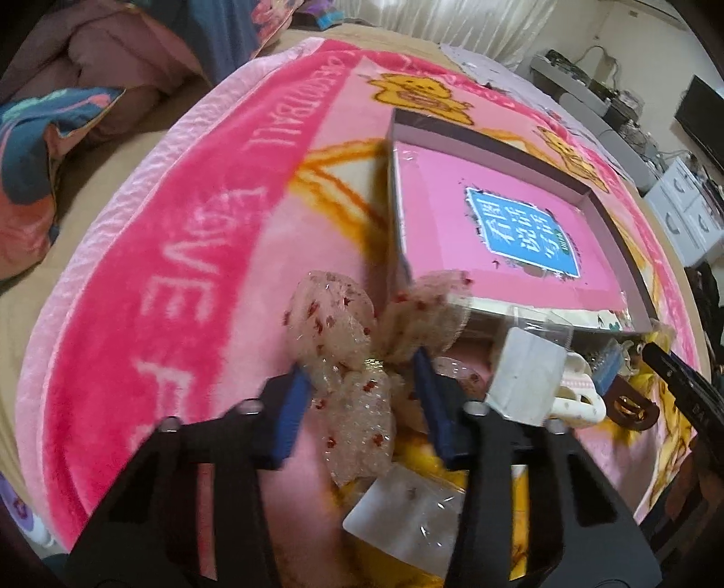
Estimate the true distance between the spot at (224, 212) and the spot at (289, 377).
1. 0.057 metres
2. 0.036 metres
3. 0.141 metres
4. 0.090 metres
3.
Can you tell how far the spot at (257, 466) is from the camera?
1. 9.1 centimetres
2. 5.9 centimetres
2.
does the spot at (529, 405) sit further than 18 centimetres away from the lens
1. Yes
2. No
2.
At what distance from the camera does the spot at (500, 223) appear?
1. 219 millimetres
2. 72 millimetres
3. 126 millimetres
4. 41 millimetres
1.
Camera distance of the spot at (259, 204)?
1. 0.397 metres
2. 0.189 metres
2.
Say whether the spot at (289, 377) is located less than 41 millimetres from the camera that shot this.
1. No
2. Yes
1.
